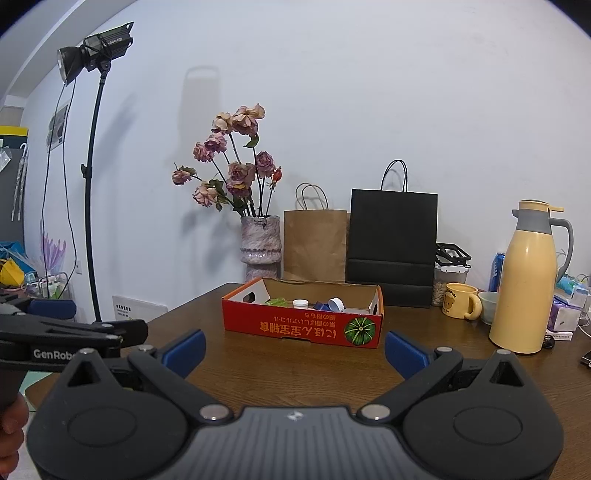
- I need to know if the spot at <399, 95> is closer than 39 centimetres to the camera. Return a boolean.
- false
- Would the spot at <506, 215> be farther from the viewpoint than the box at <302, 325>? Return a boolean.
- true
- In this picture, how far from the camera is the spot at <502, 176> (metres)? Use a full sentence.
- Along the camera's viewing axis, the spot at <502, 176> is 0.693 metres out.
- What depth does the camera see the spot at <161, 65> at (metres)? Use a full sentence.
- The distance from the camera to the spot at <161, 65> is 0.939 metres.
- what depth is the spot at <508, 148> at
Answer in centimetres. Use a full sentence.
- Seen from the camera, the spot at <508, 148> lies at a depth of 66.5 centimetres.
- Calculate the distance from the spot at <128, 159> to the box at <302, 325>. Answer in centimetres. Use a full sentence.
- The actual distance between the spot at <128, 159> and the box at <302, 325> is close to 116.9 centimetres.
